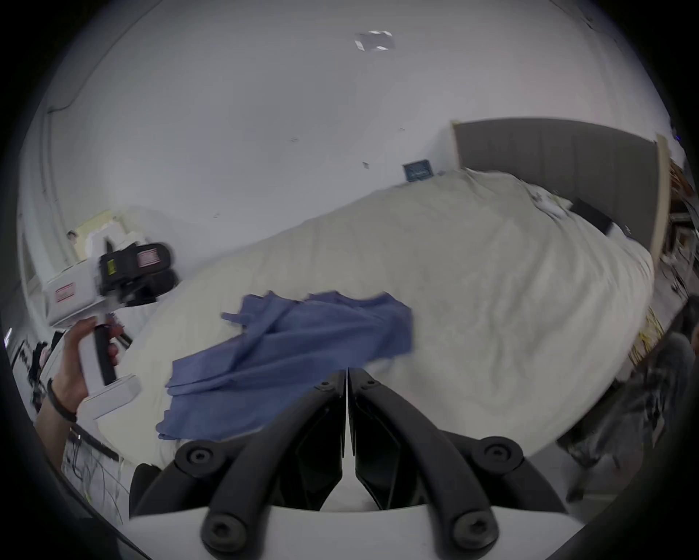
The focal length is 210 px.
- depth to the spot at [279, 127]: 0.920 m
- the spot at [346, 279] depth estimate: 0.504 m
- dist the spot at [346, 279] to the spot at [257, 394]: 0.321 m
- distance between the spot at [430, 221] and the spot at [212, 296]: 0.836 m
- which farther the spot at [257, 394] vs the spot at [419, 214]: The spot at [419, 214]
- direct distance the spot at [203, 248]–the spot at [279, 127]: 0.945 m
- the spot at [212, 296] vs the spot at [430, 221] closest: The spot at [430, 221]
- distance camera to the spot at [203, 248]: 1.220 m
